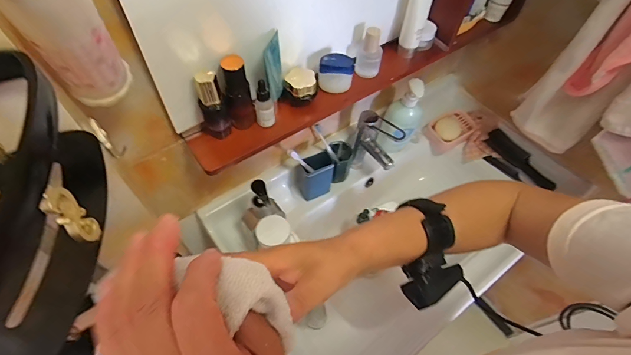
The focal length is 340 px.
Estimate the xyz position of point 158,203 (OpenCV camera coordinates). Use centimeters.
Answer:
(-29.3, 4.8, 63.0)

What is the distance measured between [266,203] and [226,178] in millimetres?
168

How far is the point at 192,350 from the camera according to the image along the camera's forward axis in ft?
0.504

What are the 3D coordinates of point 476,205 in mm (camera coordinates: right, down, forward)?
(183, 32, 383)

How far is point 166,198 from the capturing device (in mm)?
633

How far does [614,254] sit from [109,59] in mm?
453

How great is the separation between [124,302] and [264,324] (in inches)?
2.95

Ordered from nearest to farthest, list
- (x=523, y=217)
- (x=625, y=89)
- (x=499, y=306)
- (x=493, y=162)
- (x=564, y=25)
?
(x=523, y=217), (x=625, y=89), (x=564, y=25), (x=493, y=162), (x=499, y=306)

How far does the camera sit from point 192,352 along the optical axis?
0.504 ft

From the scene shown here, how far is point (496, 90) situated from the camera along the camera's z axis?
90.6 centimetres

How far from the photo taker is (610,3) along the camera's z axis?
50.9 centimetres

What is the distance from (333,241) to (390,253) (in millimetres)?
63

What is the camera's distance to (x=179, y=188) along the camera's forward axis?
2.092 ft

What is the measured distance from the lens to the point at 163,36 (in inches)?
15.79

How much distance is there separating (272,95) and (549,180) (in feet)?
2.392

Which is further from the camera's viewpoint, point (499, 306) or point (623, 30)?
point (499, 306)

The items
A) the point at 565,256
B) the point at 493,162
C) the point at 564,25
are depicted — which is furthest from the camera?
the point at 493,162

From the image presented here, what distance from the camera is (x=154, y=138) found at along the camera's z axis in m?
0.526

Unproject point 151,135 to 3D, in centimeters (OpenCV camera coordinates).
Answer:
(-25.3, -6.5, 51.9)

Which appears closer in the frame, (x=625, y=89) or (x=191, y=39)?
(x=191, y=39)

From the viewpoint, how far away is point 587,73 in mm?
597

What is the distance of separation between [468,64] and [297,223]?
25.34 inches

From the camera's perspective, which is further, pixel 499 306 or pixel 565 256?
pixel 499 306
